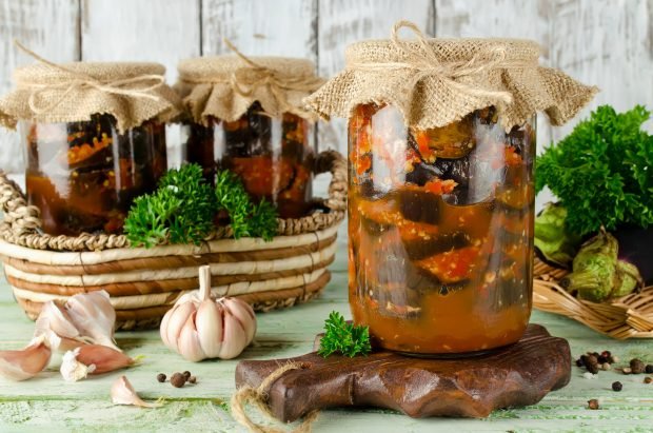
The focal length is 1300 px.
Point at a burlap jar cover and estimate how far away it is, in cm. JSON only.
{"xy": [451, 80], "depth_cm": 63.7}
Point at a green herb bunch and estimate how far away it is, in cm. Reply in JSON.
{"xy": [173, 210], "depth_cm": 78.2}
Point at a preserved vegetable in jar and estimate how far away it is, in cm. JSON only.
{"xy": [444, 185], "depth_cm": 65.0}
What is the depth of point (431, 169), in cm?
65.1
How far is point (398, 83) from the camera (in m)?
0.641
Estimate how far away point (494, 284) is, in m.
0.667
